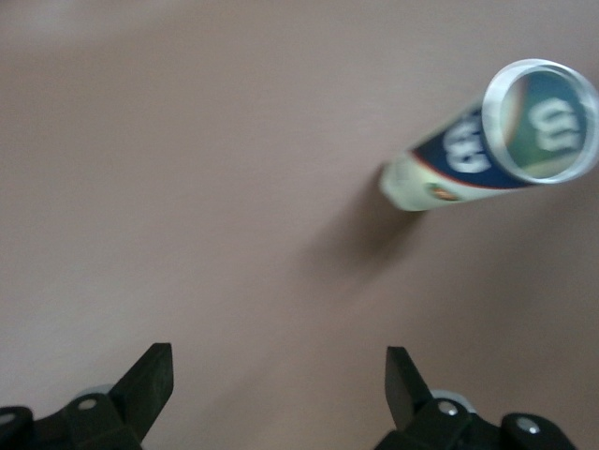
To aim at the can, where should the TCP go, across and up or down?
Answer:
Jog 17.5 cm right and 12.3 cm up.
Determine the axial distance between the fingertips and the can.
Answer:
About 10.6 cm.
